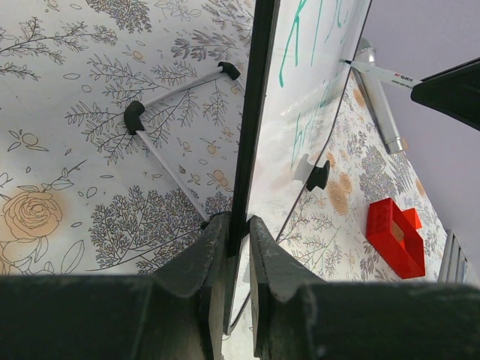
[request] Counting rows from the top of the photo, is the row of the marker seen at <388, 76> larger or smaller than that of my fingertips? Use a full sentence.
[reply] The row number is smaller for the marker seen at <388, 76>.
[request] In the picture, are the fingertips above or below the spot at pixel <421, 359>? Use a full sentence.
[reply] The fingertips appear above the spot at pixel <421, 359> in the picture.
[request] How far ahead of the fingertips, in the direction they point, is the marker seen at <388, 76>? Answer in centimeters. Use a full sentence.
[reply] Counting only the direction the gripper points, the marker seen at <388, 76> is ahead of the jaw tips by 16 centimetres.
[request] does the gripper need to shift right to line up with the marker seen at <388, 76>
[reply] Yes.
